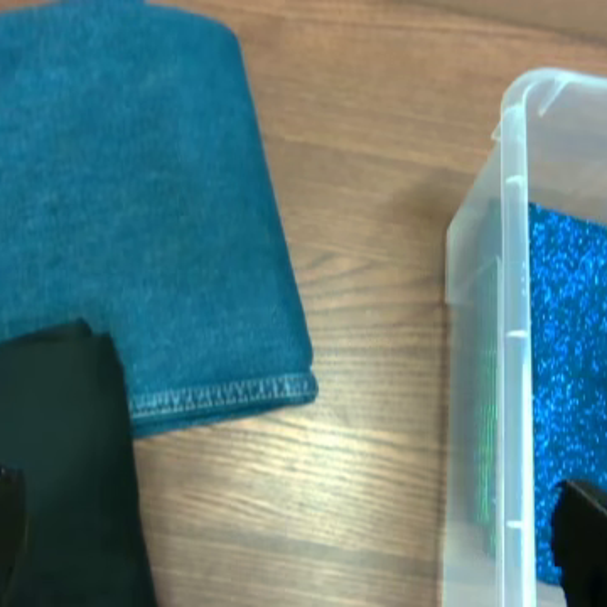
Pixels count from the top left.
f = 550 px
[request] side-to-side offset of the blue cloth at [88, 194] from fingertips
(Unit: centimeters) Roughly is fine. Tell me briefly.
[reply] Close to 12 cm to the left.
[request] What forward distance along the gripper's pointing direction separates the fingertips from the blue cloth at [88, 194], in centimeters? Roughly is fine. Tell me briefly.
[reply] Estimated 26 cm.
